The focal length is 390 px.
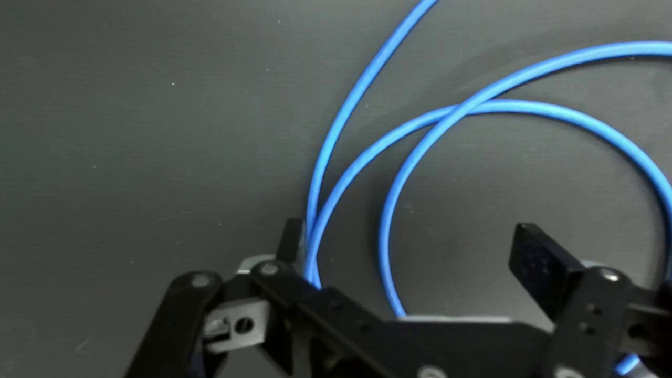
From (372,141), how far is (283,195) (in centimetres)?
5.9

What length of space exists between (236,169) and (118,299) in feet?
0.402

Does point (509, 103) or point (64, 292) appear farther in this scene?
point (64, 292)

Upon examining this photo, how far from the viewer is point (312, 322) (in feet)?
0.289

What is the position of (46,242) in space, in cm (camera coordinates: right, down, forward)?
(-18.3, 3.3, 24.3)

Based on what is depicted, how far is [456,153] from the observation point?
8.04 inches

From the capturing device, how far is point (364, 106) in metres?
0.202

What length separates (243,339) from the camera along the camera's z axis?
115mm

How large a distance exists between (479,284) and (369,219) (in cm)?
7.6

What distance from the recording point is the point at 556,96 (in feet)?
0.630

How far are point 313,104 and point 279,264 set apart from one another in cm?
11.0

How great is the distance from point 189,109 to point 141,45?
0.040m

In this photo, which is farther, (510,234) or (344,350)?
(510,234)

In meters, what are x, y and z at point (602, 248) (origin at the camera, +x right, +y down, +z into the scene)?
(0.146, 0.032, 0.213)

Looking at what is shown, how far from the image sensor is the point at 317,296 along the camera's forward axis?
9.5 cm

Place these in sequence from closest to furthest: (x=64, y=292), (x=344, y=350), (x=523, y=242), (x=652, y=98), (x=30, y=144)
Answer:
(x=344, y=350)
(x=523, y=242)
(x=652, y=98)
(x=30, y=144)
(x=64, y=292)

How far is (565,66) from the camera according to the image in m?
0.188

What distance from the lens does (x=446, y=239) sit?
219 mm

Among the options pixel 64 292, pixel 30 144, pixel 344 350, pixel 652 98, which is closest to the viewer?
pixel 344 350

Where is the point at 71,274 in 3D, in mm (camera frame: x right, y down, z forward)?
(-171, 54, 248)

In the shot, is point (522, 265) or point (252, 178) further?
point (252, 178)

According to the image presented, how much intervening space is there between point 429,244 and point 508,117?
3.16 inches

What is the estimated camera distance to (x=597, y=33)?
0.182 m
